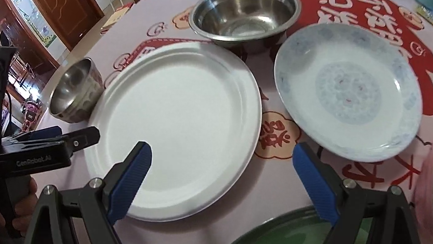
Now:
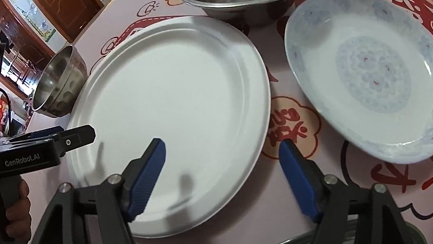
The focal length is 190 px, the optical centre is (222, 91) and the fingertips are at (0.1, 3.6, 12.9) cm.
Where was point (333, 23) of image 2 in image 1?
[316, 51]
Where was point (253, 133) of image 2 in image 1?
[248, 140]
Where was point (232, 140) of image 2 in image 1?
[231, 145]
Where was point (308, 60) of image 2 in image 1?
[293, 83]
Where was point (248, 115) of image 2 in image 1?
[245, 125]
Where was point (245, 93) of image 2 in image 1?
[242, 109]
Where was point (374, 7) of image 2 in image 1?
[354, 36]
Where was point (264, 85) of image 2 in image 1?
[257, 103]
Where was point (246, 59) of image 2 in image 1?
[245, 83]
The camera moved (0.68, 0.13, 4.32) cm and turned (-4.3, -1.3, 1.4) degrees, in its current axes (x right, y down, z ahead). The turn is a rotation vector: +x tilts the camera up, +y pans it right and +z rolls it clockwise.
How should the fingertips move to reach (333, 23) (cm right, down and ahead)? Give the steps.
Match in image 1: (316, 51)
Lens distortion: too large to triangulate
Estimated depth ≈ 15.7 cm
Right of the camera ≈ 11.0 cm
Down from the camera ≈ -6.8 cm
From the fingertips = (right, down, depth) - fingertips = (11.0, -6.8, 15.7) - (0.1, 3.6, 12.9) = (10.9, -10.4, 2.8) cm
Would the fingertips close on that exact spot? no
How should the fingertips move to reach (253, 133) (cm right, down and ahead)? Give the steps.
Match in image 1: (248, 140)
Lens distortion: too large to triangulate
Estimated depth ≈ 12.3 cm
Right of the camera = (x - centre x) × depth / focal length = (253 - 222) × 12.3 / 190 = 2.0 cm
Down from the camera = (y - centre y) × depth / focal length = (133 - 91) × 12.3 / 190 = 2.7 cm
From the fingertips = (right, down, depth) - fingertips = (2.0, 2.7, 12.3) - (0.1, 3.6, 12.9) = (1.9, -0.9, -0.6) cm
Would the fingertips close on that exact spot? maybe
